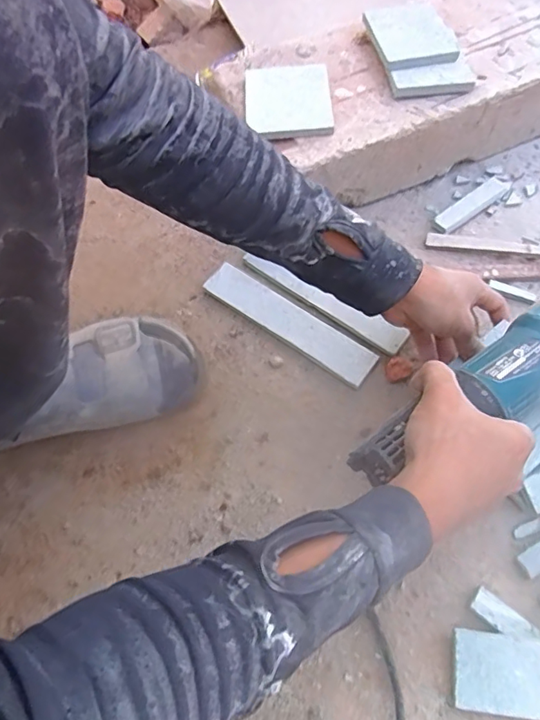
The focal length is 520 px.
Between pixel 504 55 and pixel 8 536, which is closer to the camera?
pixel 8 536

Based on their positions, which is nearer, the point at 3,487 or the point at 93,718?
the point at 93,718

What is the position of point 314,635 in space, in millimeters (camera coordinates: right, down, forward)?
(21, 129, 253)

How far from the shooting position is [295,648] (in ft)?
0.811

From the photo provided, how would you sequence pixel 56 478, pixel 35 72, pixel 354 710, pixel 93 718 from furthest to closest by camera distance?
pixel 56 478
pixel 354 710
pixel 93 718
pixel 35 72

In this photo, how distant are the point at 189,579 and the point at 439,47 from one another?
581mm

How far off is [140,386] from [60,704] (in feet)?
0.978

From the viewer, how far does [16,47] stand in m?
0.154

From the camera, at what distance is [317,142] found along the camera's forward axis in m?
0.524

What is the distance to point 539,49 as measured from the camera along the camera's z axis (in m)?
0.559

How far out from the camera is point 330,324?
0.537 m

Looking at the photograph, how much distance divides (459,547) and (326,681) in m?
0.150

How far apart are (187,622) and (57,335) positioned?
159 mm

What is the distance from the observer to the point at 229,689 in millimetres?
229

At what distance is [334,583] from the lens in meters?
0.252

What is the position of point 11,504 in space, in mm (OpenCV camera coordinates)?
(-236, 130, 494)

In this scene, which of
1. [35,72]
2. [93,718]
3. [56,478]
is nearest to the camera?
[35,72]

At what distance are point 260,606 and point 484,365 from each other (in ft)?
0.768

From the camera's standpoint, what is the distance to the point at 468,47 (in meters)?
0.572

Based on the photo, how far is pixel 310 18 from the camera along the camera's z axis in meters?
0.756

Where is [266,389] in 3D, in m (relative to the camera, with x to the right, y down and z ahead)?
(-0.003, 0.028, 0.521)

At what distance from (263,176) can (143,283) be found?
0.281 m

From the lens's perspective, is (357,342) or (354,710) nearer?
(354,710)
